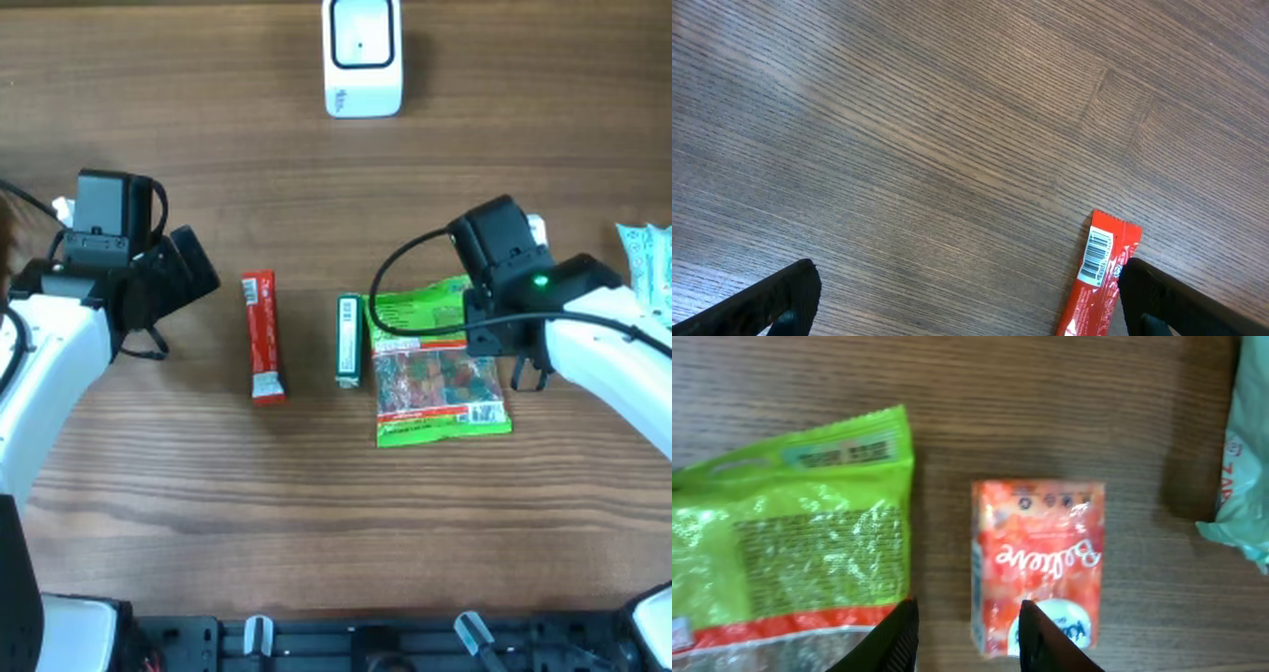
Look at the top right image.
What translation, sideways and vertical only, points the jaws at the red stick-shaped wrapper near column 1097, row 279?

right by 2.9 inches, down by 2.6 inches

How deep is the red stick-shaped wrapper near column 1097, row 279 relative to the fingertips, in the gripper's pointing direction?

2.4 inches

